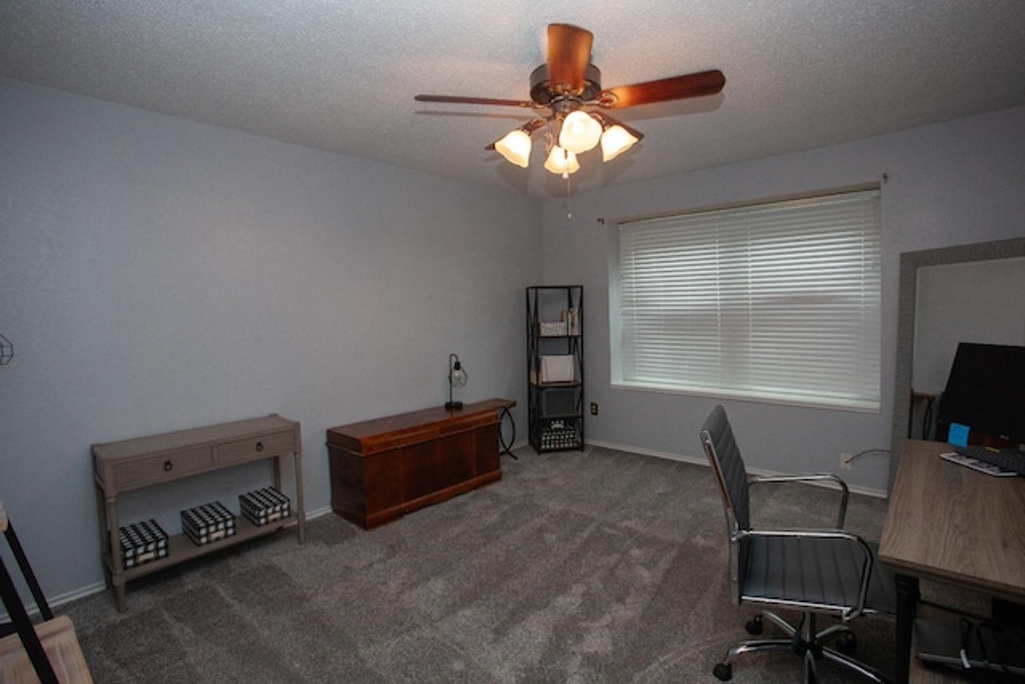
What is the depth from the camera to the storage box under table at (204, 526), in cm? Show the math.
Opposite edges: (182, 531), (235, 516)
Actual size parallel to the image plane ~ 28.7 cm
Size in pixels = sqrt((235 - 182)**2 + (531 - 516)**2) = 55 px
Focal length ~ 510 px
Distance from the camera = focal length * actual size / size in pixels = 510 * 28.7 / 55 = 266.1 cm
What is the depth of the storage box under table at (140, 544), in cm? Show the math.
Opposite edges: (120, 549), (168, 536)
Actual size parallel to the image plane ~ 23.8 cm
Size in pixels = sqrt((168 - 120)**2 + (549 - 536)**2) = 50 px
Distance from the camera = focal length * actual size / size in pixels = 510 * 23.8 / 50 = 242.8 cm
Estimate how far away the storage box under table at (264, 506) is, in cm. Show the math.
Opposite edges: (238, 506), (291, 506)
Actual size parallel to the image plane ~ 29.4 cm
Size in pixels = 291 - 238 = 53 px
Distance from the camera = focal length * actual size / size in pixels = 510 * 29.4 / 53 = 282.9 cm
